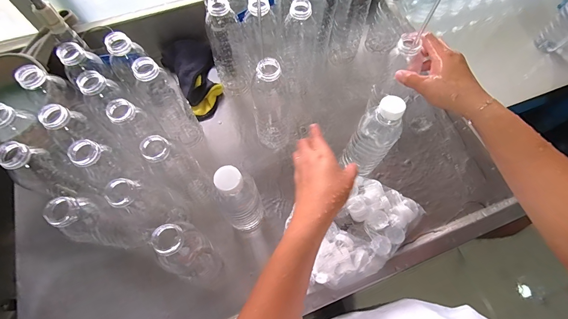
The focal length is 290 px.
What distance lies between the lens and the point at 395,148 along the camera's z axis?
571 mm

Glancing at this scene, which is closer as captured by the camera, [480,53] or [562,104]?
[480,53]

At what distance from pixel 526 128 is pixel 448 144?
0.766 feet

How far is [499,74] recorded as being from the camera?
2.661ft

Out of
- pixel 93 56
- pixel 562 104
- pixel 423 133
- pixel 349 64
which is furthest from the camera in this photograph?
pixel 562 104

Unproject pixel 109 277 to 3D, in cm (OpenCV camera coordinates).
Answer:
(-28.4, 19.2, 47.3)

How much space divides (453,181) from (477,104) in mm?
223

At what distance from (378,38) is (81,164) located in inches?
24.42

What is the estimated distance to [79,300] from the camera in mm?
458

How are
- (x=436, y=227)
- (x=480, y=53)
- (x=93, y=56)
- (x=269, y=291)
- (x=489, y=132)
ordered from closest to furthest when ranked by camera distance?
(x=269, y=291)
(x=489, y=132)
(x=93, y=56)
(x=436, y=227)
(x=480, y=53)

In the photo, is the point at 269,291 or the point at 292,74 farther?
the point at 292,74

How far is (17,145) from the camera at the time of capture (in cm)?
34.6

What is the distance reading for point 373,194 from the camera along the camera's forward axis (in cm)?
50.7

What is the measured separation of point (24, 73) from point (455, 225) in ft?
2.287

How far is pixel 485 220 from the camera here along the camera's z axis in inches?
19.95

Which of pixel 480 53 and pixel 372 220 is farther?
pixel 480 53

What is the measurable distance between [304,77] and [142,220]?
42.3 centimetres

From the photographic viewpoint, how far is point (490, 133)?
0.363 metres

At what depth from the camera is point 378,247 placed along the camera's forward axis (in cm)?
46.9

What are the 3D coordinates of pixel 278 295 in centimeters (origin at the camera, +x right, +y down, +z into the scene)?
(-0.6, 14.8, 31.6)

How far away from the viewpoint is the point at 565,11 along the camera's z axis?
2.164 ft

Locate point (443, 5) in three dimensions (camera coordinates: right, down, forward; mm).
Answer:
(474, -460, 867)

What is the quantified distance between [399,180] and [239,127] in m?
0.328
